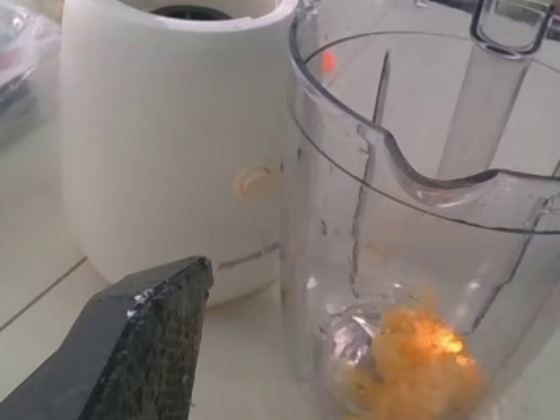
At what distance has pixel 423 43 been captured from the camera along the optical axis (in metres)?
0.246

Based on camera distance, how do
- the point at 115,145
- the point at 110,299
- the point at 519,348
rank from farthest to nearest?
the point at 115,145 > the point at 519,348 > the point at 110,299

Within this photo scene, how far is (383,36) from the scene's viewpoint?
0.238m

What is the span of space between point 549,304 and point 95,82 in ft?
0.692

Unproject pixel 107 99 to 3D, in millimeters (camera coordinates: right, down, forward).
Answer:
(-75, -49, 284)

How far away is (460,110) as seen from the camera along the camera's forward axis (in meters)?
0.258

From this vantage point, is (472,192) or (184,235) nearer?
(472,192)

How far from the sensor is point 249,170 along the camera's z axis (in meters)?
0.289

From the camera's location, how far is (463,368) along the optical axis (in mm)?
224

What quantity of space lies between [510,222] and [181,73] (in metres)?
0.160

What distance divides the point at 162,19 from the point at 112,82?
1.50 inches

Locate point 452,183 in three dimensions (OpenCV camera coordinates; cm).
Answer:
(4.3, -0.7, 15.2)

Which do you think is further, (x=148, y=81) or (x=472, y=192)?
(x=148, y=81)

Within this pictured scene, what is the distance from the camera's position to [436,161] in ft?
0.909

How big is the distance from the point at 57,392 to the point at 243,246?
24.8 centimetres

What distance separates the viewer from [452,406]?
24.3 centimetres

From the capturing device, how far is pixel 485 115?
0.254 meters

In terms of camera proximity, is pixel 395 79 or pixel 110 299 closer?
pixel 110 299

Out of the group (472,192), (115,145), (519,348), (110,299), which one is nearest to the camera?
(110,299)

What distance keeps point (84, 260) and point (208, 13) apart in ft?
0.510

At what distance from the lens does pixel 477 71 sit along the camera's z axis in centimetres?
24.8

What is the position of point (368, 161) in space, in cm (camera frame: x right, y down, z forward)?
(2.4, -1.3, 16.5)

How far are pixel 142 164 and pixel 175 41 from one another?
58mm
